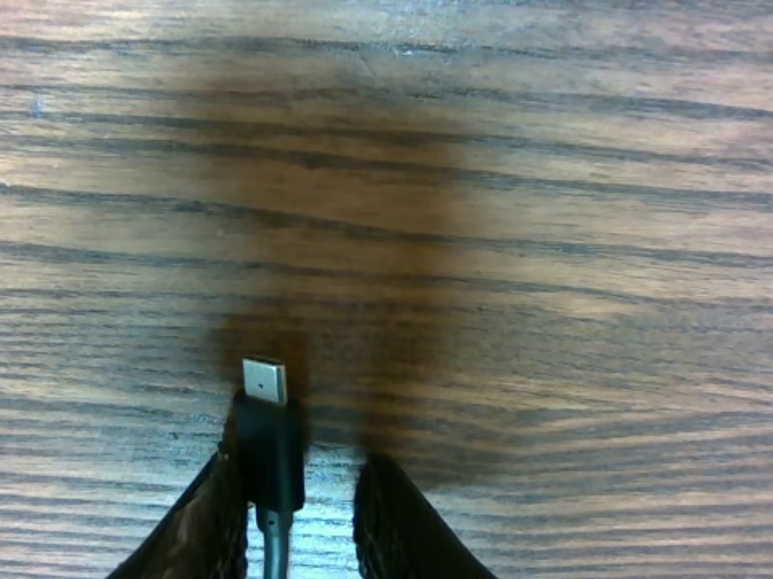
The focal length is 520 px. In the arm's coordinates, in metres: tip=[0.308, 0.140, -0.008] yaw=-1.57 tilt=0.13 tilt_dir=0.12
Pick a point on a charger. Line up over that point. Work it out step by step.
Charger: pixel (269, 435)
Where the gripper would land: (314, 478)
Gap right in the image ≈ -0.007 m
Gap up in the image ≈ 0.011 m
Image right, in the arm's axes = (cos(yaw), sin(yaw)) = (cos(-1.57), sin(-1.57)) = (0.001, -1.000)
Image up, in the arm's axes = (-sin(yaw), cos(yaw)) = (1.000, 0.001)
Move = gap right × image right + gap up × image up = -0.007 × (0.001, -1.000) + 0.011 × (1.000, 0.001) = (0.011, 0.007) m
Goal = tip + move = (0.308, 0.140) + (0.011, 0.007) = (0.319, 0.147) m
Distance to move = √(0.011² + 0.007²) = 0.013 m
Lined up already (within 0.02 m)? 0.013 < 0.02, so yes
